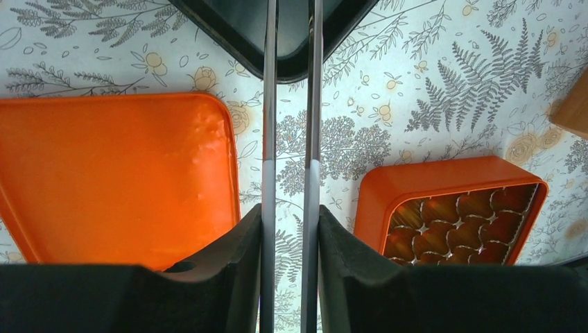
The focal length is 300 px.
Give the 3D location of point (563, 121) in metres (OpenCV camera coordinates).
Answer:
(0.297, -0.053, 0.327)

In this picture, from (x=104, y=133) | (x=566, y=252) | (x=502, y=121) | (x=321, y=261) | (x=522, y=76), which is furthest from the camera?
(x=566, y=252)

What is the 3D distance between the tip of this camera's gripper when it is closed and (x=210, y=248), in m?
0.064

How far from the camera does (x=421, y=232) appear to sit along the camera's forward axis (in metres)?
0.308

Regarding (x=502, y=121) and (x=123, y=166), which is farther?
(x=502, y=121)

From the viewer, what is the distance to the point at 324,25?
23.3 centimetres

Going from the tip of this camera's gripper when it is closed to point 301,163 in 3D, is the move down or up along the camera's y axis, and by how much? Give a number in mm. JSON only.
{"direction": "up", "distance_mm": 25}

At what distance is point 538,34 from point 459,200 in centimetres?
17.7

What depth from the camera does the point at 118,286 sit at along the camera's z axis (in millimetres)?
32

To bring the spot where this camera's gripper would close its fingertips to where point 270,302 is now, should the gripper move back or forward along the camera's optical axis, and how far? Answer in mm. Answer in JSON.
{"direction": "back", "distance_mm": 34}

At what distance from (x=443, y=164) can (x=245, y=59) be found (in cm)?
23.6

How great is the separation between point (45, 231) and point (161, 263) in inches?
4.06

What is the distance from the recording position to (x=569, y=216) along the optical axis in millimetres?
435

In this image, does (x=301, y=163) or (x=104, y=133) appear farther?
(x=301, y=163)

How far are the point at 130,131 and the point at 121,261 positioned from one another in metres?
0.138

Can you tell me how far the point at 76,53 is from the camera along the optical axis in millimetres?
210

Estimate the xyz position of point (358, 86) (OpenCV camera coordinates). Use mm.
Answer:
(57, -75, 269)

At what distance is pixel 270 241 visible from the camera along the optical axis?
11.9cm

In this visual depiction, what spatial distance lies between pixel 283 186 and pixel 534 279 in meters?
0.269

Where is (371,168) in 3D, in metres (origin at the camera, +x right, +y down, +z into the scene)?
(0.080, -0.001, 0.314)

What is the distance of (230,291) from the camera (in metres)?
0.069

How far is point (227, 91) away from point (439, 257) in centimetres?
28.9

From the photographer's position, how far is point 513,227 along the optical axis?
0.338 metres

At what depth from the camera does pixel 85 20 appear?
0.202 metres

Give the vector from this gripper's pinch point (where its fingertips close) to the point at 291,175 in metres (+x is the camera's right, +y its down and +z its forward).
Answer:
(-0.002, -0.013, 0.146)

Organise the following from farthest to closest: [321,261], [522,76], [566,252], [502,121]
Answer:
[566,252] → [502,121] → [522,76] → [321,261]
